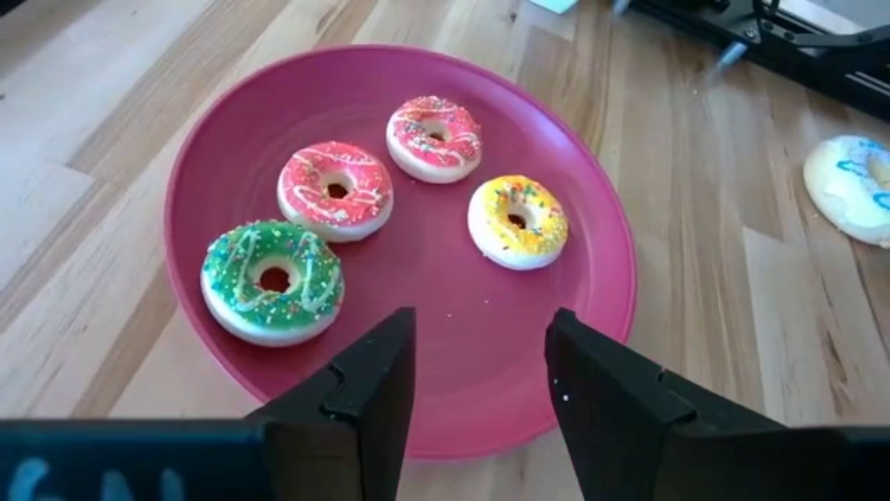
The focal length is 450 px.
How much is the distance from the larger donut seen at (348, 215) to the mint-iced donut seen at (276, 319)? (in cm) Approximately 5.3 centimeters.
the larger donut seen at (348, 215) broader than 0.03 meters Yes.
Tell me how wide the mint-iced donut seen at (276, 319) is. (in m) Approximately 0.048 meters.
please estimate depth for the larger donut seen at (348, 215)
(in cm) Approximately 18.7 centimeters.
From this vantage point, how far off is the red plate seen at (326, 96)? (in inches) Approximately 8.9 inches.
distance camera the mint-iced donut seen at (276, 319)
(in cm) Approximately 15.5 centimeters.
